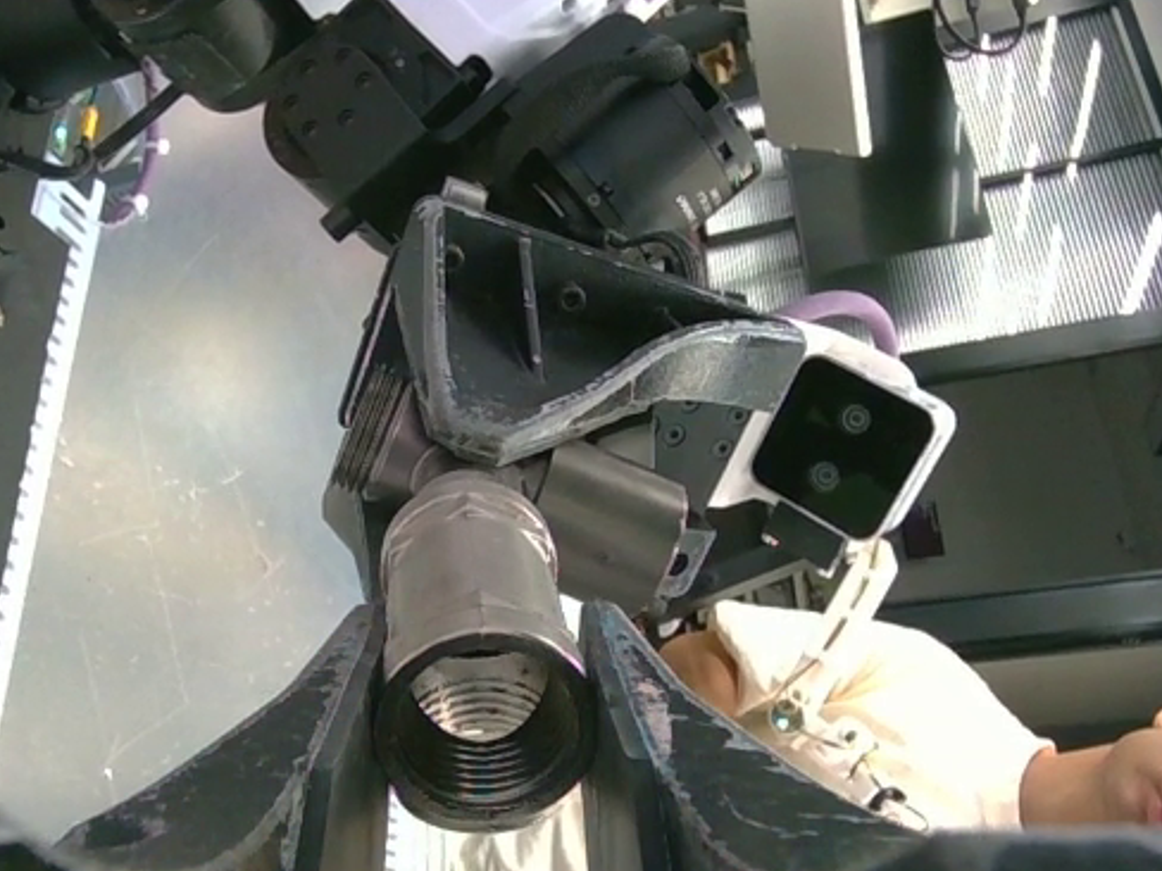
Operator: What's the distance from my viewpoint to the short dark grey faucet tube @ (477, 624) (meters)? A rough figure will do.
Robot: Somewhere near 0.12m.
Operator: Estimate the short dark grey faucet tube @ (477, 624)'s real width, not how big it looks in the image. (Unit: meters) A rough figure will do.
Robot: I'd estimate 0.02m.
